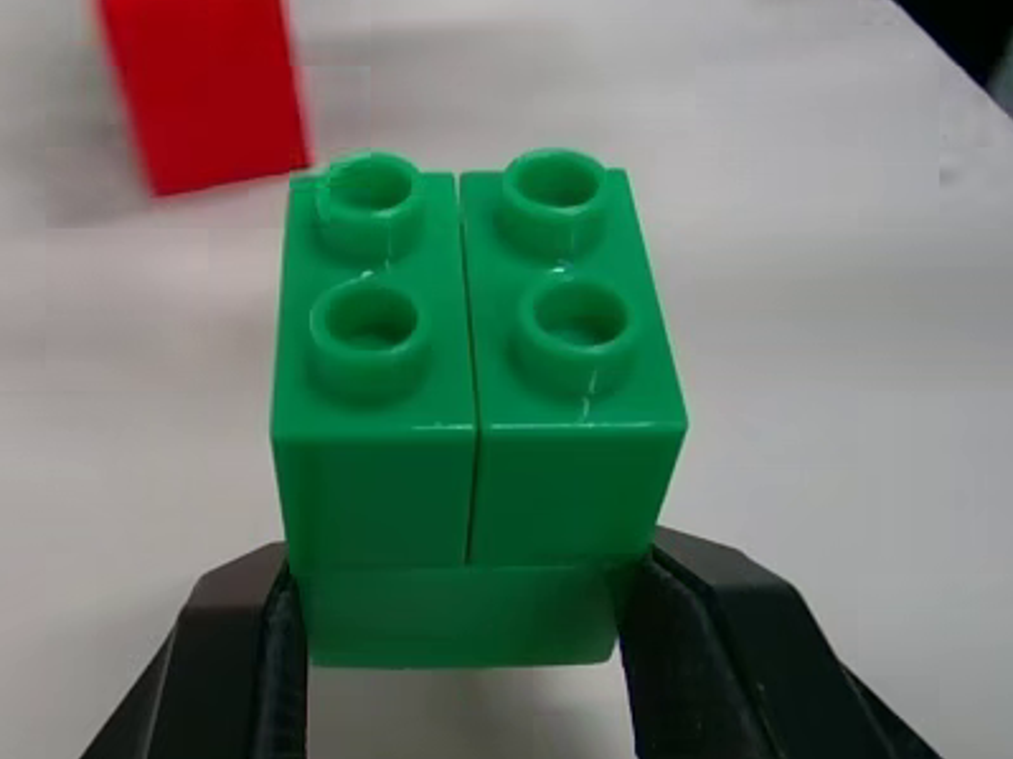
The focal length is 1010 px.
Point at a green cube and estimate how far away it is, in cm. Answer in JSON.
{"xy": [463, 407], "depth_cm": 7.8}
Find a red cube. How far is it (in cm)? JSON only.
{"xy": [199, 44], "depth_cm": 16.6}
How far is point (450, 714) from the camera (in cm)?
9.9
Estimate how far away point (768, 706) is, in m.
0.066
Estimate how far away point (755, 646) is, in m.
0.073
